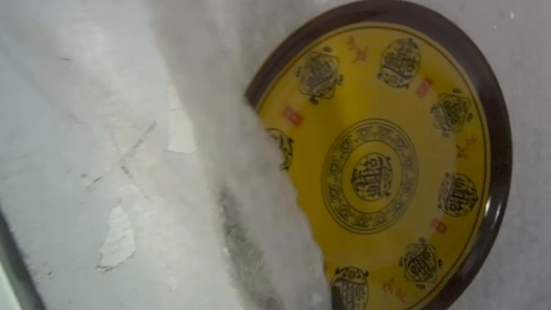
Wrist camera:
Q1. Hey, how wide's the yellow plate at pixel <377, 99>?
A) 0.038 m
B) 0.125 m
C) 0.069 m
A1. B

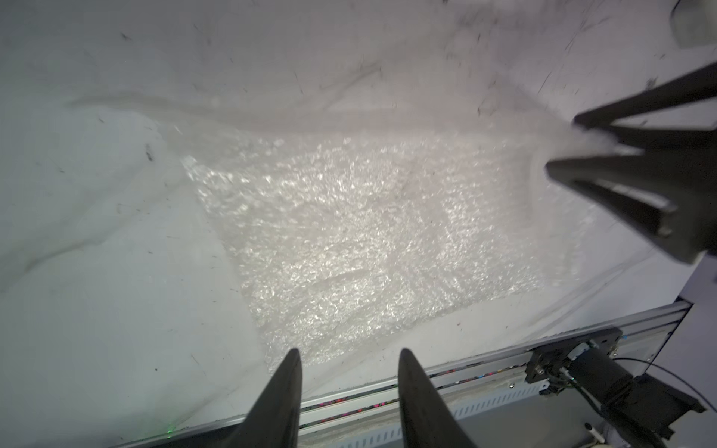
Q2. Hey, how wide's the bubble wrap sheet at pixel <376, 229>?
A) 0.206 m
B) 0.137 m
A2. A

